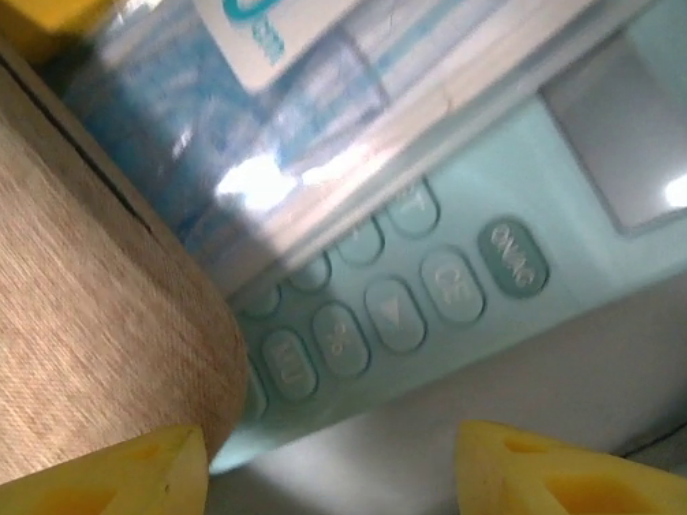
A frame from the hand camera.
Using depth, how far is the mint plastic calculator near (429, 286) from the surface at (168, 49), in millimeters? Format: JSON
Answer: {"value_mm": 88}
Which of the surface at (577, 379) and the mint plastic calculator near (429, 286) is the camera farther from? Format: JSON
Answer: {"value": "surface at (577, 379)"}
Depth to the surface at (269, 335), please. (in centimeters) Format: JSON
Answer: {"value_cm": 13.3}
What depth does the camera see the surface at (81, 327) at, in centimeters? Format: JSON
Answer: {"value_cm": 10.6}
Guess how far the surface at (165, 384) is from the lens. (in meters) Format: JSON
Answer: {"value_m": 0.105}
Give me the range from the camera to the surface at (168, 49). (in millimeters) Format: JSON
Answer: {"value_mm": 133}
